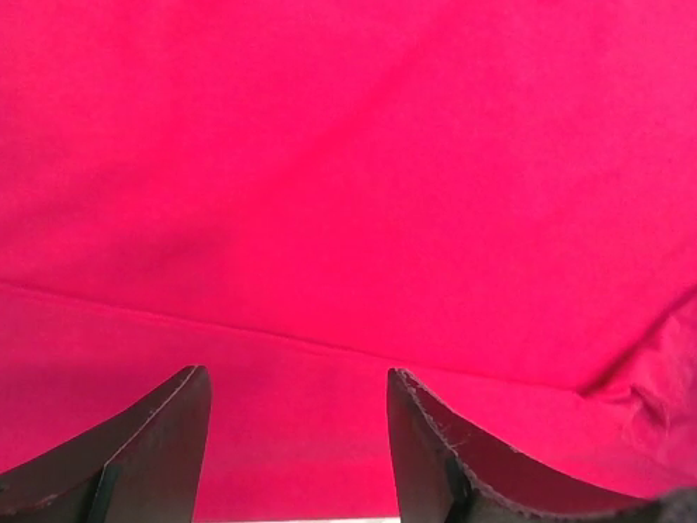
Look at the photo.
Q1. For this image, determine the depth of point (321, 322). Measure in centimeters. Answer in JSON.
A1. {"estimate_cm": 24.1}

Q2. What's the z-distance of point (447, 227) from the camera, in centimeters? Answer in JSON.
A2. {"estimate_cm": 27.0}

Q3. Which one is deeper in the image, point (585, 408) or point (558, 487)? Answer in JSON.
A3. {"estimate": "point (585, 408)"}

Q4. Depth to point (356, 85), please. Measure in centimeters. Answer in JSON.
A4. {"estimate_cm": 24.7}

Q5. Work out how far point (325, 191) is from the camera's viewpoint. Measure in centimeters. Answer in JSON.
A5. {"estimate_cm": 24.2}

